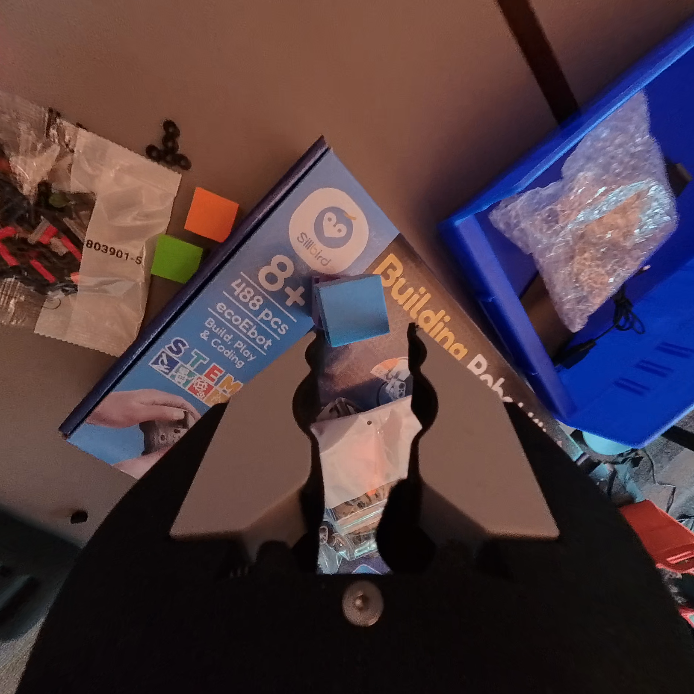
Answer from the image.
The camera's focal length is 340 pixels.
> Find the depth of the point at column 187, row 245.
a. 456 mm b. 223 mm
b. 223 mm
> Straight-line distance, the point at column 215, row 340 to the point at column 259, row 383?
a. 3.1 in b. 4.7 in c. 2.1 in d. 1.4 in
b. 4.7 in
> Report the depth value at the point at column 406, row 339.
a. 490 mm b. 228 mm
b. 228 mm
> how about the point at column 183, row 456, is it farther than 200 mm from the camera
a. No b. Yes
a. No
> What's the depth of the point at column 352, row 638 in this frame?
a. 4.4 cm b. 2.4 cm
a. 4.4 cm
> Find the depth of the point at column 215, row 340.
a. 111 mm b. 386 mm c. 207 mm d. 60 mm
c. 207 mm
